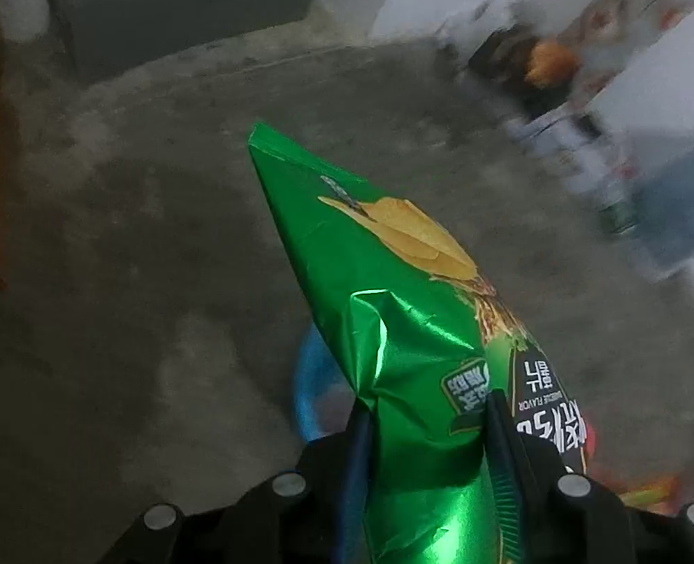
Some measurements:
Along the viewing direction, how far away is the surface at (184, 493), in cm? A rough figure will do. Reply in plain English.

Roughly 48 cm from the viewpoint.

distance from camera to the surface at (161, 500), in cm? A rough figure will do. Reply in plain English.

Approximately 47 cm.

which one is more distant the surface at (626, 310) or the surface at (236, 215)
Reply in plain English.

It would be the surface at (626, 310).

